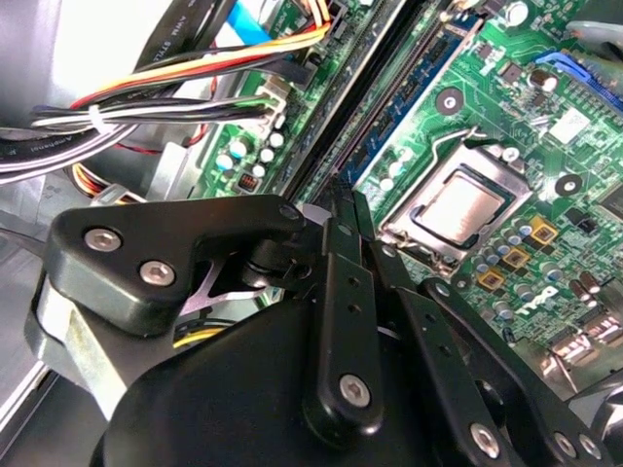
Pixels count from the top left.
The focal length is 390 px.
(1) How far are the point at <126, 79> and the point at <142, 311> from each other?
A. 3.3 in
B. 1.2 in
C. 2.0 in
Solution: A. 3.3 in
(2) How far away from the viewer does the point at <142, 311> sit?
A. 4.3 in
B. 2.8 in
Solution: B. 2.8 in
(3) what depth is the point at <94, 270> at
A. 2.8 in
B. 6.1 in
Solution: A. 2.8 in
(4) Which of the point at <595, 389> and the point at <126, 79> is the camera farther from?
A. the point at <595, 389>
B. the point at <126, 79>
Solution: A. the point at <595, 389>
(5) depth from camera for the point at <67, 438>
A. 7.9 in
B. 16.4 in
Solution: A. 7.9 in
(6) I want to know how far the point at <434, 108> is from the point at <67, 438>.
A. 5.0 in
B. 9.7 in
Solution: B. 9.7 in
